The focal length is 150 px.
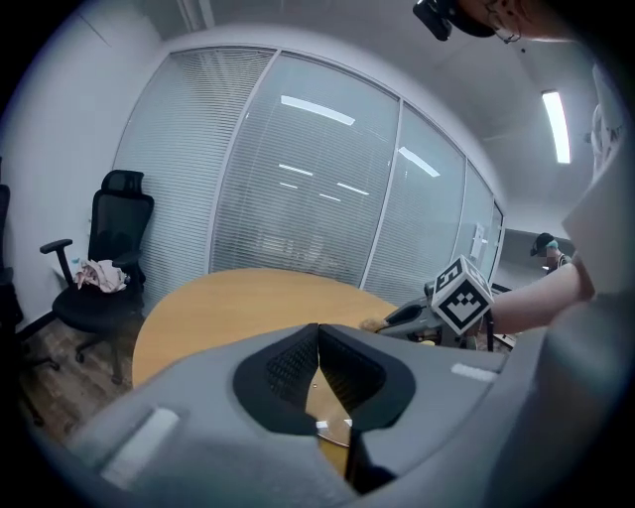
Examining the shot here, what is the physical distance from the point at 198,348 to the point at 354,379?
343 millimetres

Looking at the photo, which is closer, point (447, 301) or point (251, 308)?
point (447, 301)

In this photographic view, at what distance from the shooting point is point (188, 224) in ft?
2.585

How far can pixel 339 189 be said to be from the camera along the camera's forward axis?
95.8 cm

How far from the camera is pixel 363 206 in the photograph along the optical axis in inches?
40.02

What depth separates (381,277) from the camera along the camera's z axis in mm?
1150

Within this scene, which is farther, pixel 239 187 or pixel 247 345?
pixel 239 187

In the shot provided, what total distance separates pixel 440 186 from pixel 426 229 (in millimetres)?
480

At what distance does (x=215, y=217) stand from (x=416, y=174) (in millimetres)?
1561

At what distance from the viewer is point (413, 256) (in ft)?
3.905

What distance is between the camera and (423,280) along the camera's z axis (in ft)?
4.208

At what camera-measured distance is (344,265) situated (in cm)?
107.0

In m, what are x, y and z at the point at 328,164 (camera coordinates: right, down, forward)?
(0.075, -0.578, 0.912)

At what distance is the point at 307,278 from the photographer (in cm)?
89.3

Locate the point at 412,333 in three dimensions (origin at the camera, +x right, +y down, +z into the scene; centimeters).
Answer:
(15.6, 13.7, 20.4)

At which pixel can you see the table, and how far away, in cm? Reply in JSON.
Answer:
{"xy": [228, 303], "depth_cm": 42.7}

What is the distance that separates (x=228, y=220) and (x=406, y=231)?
52.00 inches

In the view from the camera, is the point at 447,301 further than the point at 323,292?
No
